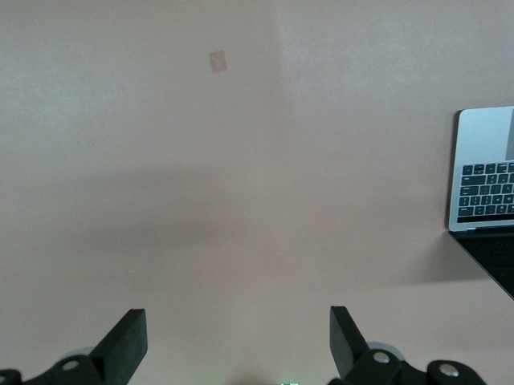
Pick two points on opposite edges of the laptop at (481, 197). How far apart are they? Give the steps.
Actual size ≈ 24.6 cm
Endpoints: (481, 108), (481, 264)
Size in the image = 264 - 108 = 156 px
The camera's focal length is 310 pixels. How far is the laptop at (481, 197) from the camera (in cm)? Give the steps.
Distance = focal length * actual size / size in the image = 310 * 24.6 / 156 = 48.9 cm
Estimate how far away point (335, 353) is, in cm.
13.7
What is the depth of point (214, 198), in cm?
54.2
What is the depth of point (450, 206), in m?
0.540
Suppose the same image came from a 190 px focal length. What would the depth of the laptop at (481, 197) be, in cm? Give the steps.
Distance = focal length * actual size / size in the image = 190 * 24.6 / 156 = 30.0 cm
